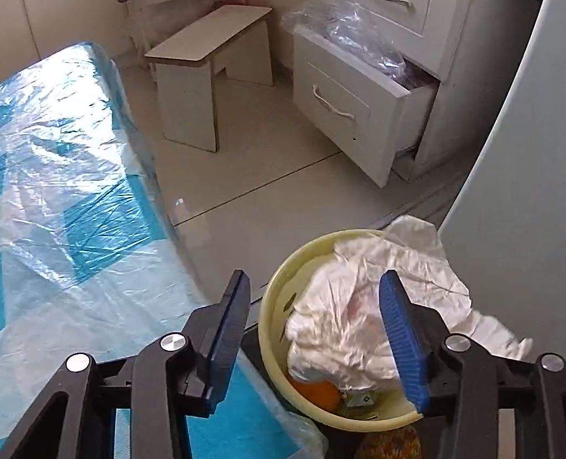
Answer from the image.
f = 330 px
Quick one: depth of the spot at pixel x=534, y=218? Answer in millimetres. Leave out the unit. 303
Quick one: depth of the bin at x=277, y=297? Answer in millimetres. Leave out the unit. 347
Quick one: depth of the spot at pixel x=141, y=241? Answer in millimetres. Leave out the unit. 159
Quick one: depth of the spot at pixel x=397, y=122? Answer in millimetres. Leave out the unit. 513
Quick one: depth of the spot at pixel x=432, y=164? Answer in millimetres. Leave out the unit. 695
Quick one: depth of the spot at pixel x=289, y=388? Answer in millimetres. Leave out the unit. 276
